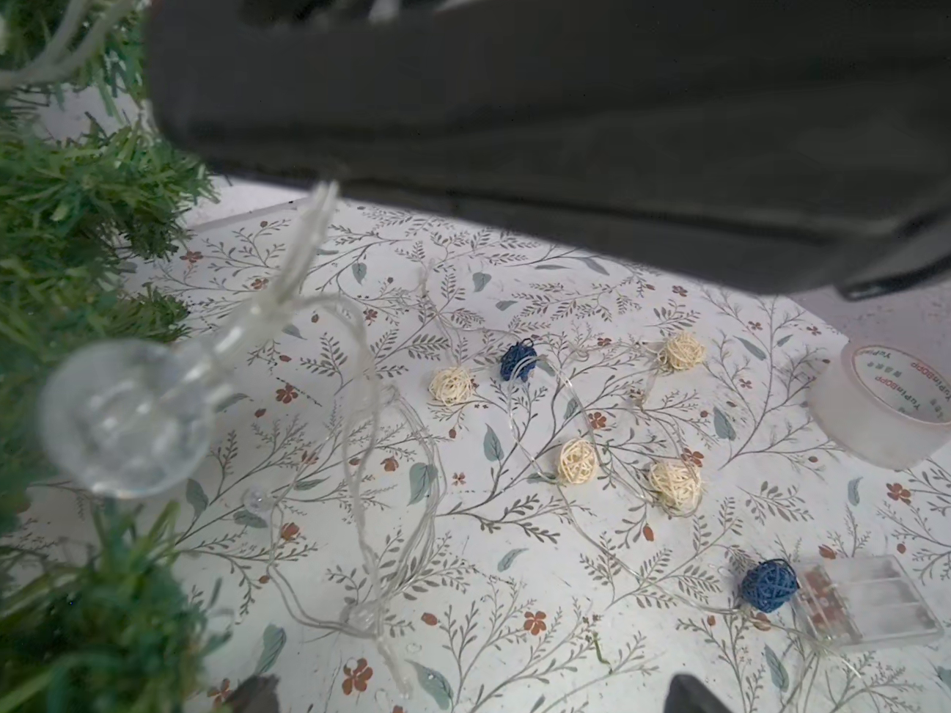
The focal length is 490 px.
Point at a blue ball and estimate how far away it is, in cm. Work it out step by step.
Location: (772, 583)
Opposite edges: (747, 601), (792, 568)
Span in pixels = sqrt((792 - 747)**2 + (601 - 568)**2) = 56 px
Physical span ~ 3.2 cm
Distance = focal length * physical span / span in pixels = 490 * 3.2 / 56 = 28.0 cm
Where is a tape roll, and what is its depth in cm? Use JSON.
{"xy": [864, 409], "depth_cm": 38.1}
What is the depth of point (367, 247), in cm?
48.6
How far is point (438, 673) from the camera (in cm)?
26.8
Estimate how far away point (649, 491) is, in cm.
35.3
